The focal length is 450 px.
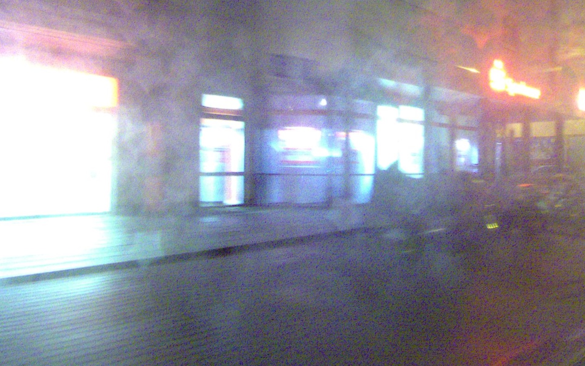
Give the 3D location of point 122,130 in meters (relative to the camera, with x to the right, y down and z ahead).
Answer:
(-3.80, -1.13, 10.02)

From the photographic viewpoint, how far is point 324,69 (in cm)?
1019

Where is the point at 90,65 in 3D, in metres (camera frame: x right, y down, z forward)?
(-4.30, -2.40, 9.48)

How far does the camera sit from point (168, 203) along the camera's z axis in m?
10.8

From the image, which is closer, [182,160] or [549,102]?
[182,160]

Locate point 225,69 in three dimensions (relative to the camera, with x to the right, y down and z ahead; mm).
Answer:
(-1745, -2857, 11665)

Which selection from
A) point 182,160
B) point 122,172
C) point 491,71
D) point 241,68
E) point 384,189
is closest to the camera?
point 384,189

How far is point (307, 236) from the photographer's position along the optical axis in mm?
7957

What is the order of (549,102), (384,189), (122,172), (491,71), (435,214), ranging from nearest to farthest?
(435,214)
(384,189)
(122,172)
(491,71)
(549,102)

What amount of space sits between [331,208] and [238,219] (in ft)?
10.3

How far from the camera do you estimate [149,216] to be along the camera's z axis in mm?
9685

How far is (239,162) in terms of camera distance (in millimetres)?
12248

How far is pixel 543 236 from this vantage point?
8.99 m

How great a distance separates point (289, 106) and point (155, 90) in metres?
3.98

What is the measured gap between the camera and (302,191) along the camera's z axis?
41.3 feet

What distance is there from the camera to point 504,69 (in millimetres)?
13889

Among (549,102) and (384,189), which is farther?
(549,102)

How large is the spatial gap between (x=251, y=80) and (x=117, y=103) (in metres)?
3.71

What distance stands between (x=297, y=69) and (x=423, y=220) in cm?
351

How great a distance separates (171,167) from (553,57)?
14.4 metres

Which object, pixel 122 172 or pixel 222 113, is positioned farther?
pixel 222 113

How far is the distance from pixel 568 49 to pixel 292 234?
1586cm

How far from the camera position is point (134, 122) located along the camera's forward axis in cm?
1017
